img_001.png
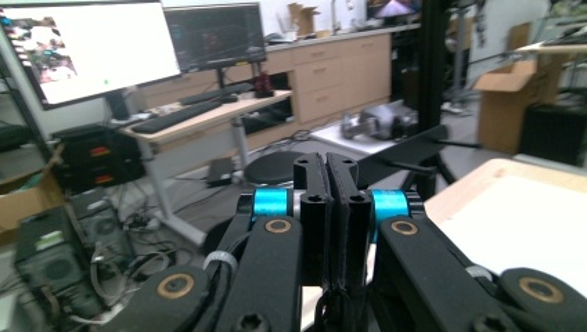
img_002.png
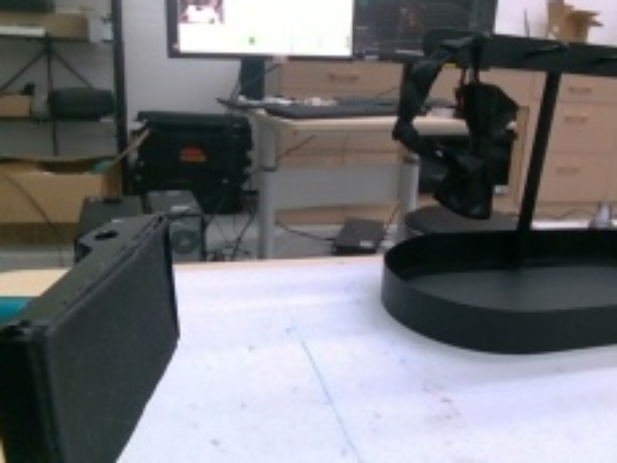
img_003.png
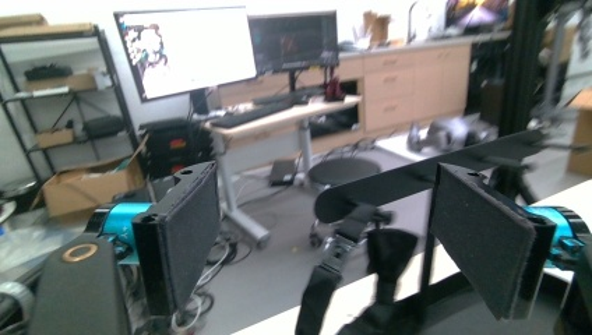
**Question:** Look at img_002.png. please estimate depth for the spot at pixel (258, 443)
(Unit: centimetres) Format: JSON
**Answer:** {"answer_cm": 27.0}

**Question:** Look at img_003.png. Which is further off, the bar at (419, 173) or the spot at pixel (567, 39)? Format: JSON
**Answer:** {"answer": "spot at pixel (567, 39)"}

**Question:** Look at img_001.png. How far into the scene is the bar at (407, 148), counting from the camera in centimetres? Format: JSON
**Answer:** {"answer_cm": 25.3}

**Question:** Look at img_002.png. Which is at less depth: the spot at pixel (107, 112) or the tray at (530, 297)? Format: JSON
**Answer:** {"answer": "tray at (530, 297)"}

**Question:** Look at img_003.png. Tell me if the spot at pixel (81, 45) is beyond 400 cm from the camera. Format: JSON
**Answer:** {"answer": false}

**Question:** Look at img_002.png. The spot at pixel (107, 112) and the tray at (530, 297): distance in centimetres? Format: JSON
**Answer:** {"answer_cm": 268.3}

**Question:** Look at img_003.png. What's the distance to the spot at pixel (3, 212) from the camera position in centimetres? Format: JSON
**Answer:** {"answer_cm": 198.5}

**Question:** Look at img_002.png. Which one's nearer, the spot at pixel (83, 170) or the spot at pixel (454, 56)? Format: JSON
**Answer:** {"answer": "spot at pixel (454, 56)"}

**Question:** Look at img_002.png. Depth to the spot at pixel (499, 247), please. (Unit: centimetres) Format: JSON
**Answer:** {"answer_cm": 49.7}

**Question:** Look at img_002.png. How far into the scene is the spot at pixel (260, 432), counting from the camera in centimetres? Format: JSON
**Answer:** {"answer_cm": 27.7}

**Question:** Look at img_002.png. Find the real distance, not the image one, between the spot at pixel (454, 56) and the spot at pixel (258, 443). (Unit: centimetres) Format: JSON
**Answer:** {"answer_cm": 29.1}

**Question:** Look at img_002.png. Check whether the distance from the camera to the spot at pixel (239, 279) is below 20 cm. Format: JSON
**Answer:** {"answer": false}

